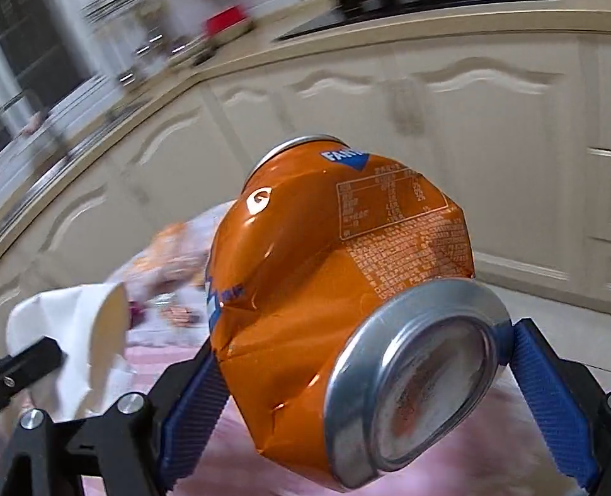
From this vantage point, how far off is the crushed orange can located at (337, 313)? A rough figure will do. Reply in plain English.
From the lens, the crushed orange can located at (337, 313) is about 4 in away.
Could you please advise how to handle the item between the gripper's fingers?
Grip it gently but securely, minding any sharp creases
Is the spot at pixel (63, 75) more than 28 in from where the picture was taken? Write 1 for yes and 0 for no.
1
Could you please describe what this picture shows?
A gripper with black and blue fingers holds a crushed orange drink can above a pink and white surface in a kitchen with cream cabinets.
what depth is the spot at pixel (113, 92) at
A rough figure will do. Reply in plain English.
The camera sees the spot at pixel (113, 92) at a depth of 62 in.
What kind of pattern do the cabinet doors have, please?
Raised panels with curved, arched tops
